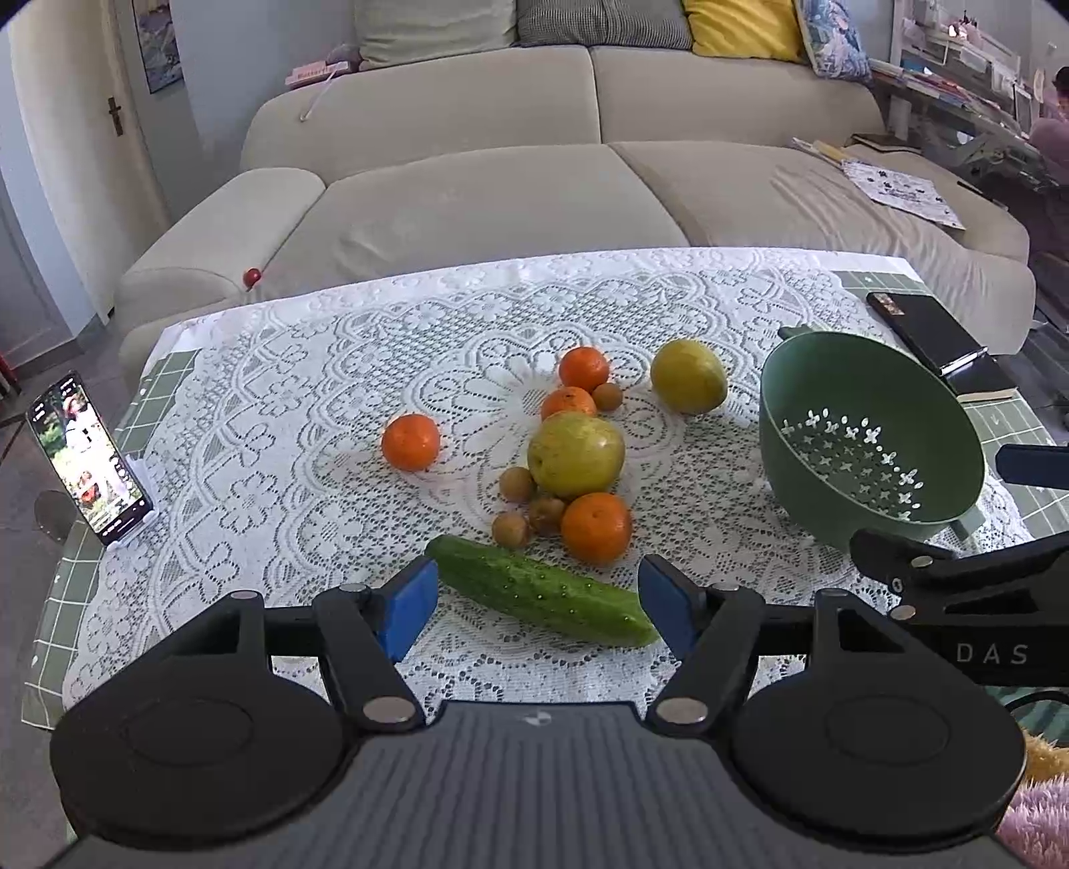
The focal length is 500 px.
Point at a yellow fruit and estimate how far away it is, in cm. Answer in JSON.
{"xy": [688, 375], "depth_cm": 38.7}
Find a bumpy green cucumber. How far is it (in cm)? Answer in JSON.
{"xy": [528, 589], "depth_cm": 28.4}
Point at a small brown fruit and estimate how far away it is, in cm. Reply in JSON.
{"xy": [518, 486], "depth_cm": 36.1}
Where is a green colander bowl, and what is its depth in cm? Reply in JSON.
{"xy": [866, 442], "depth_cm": 38.2}
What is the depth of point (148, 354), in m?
0.658
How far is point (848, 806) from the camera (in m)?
0.037
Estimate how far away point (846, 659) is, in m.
0.064
